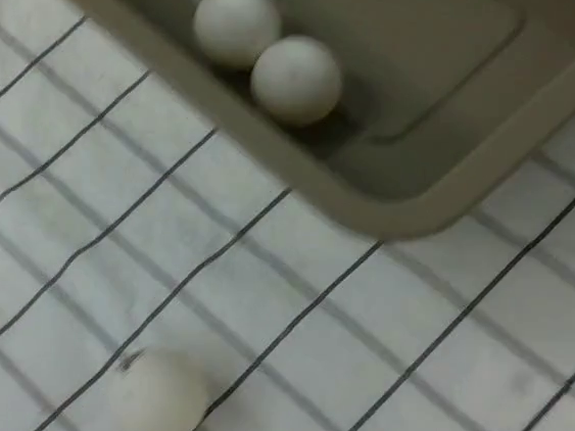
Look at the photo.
Say the depth of the surface at 257,96. Use cm. Roughly is fine. Format: JSON
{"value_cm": 43}
What's the camera's distance to the surface at 64,371? Use cm. Roughly is fine. Format: JSON
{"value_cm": 40}
So which is further, the surface at 347,1 or the surface at 542,234? Format: JSON
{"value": "surface at 347,1"}
What is the depth value of the surface at 52,280? Use cm. Roughly is fine. Format: JSON
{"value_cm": 41}
From the camera, how far is the surface at 341,356? Use cm. Roughly is fine. Format: JSON
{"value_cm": 39}
How far would I have to move to get from the surface at 64,371 to the surface at 341,356 in a straight line? Use cm. Roughly is fine. Format: JSON
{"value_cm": 12}
The surface at 362,25 closer than 33 centimeters to the lens? Format: JSON
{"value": false}
